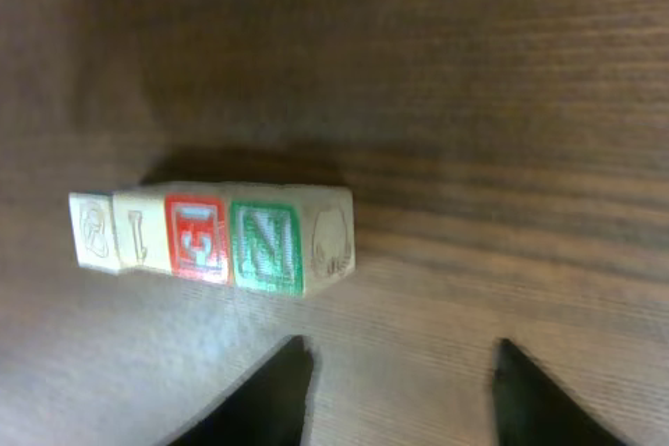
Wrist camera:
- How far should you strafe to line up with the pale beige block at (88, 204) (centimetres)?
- Approximately 12.7 cm left.
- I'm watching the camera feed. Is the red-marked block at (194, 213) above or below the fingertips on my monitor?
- The red-marked block at (194, 213) appears above the fingertips in the camera image.
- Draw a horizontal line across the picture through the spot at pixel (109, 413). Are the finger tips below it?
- No.
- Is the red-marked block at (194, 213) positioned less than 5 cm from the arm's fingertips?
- no
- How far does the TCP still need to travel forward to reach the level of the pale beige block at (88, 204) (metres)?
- That'd be 0.092 m.
